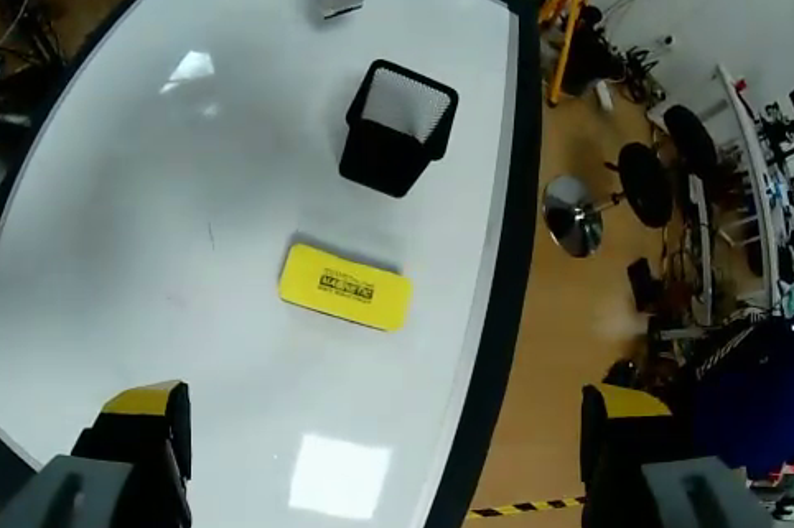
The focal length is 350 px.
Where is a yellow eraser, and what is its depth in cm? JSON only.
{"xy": [323, 282], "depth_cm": 28.4}
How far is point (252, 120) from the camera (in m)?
0.331
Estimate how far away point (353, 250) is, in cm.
32.3
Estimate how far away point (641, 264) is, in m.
1.430
